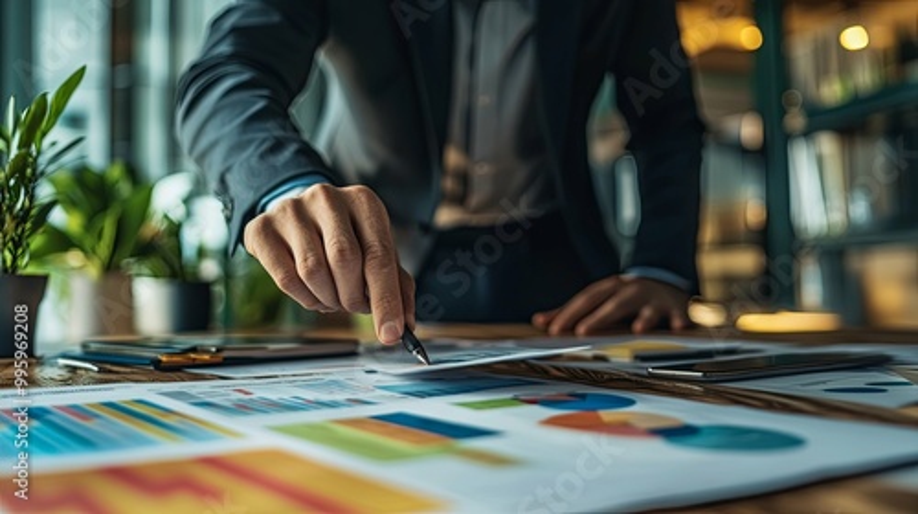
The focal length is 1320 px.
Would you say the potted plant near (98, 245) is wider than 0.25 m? No.
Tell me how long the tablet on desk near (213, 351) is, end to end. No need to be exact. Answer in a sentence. Physically, the tablet on desk near (213, 351) is about 0.2 m in length.
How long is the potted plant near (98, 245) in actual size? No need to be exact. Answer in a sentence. Measured along its longest side, the potted plant near (98, 245) is about 0.2 m.
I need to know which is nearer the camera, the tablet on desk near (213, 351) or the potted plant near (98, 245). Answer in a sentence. In this photo, of the tablet on desk near (213, 351) and the potted plant near (98, 245), the one closer to the camera is the tablet on desk.
